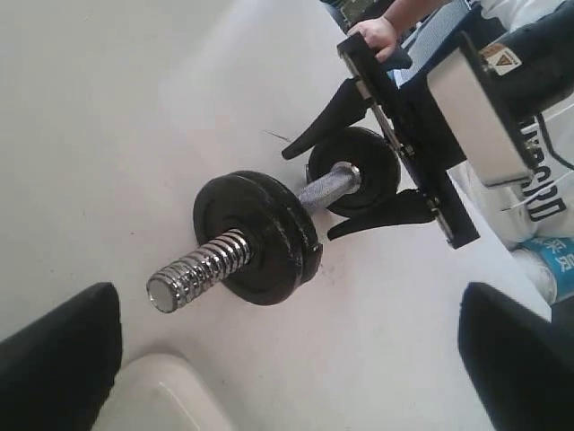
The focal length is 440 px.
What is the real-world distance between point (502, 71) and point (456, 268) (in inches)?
13.91

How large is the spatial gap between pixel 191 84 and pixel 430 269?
341 mm

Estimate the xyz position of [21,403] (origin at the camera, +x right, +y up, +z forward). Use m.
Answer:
(-0.045, -0.036, 0.077)

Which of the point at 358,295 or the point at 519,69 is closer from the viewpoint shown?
the point at 519,69

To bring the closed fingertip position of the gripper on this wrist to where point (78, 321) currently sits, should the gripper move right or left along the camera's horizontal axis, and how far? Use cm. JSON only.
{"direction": "left", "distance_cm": 4.6}

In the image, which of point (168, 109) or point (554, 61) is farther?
point (168, 109)

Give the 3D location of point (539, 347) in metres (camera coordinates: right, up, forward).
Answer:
(0.049, -0.029, 0.086)

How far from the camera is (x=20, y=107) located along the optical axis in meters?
0.28

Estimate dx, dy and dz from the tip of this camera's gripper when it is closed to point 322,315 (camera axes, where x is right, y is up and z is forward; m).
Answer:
(0.030, -0.068, 0.250)

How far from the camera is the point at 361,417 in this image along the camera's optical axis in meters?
0.34

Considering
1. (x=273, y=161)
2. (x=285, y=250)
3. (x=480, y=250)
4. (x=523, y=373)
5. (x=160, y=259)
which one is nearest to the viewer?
(x=523, y=373)

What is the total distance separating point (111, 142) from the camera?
304 millimetres

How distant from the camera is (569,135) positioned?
0.78 metres

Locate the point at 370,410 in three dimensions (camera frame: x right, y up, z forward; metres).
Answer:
(0.067, -0.169, 0.350)

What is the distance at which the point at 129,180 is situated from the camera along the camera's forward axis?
29.9 centimetres

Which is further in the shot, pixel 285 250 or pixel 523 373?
pixel 285 250

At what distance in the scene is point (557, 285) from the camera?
874 mm

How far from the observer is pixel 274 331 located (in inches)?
12.97

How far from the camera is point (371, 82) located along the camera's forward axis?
0.27 m

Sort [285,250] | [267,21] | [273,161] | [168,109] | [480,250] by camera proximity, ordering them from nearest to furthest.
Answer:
[285,250], [168,109], [273,161], [267,21], [480,250]

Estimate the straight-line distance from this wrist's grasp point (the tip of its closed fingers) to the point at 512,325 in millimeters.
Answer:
53

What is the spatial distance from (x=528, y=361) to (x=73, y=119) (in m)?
0.29

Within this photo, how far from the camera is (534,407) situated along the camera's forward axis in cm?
8.7

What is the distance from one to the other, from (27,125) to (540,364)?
29.0 centimetres

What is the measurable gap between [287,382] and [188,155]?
183 mm

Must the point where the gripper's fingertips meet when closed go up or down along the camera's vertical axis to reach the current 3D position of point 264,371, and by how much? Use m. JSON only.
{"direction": "down", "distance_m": 0.089}

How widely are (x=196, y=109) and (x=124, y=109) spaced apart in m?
0.07
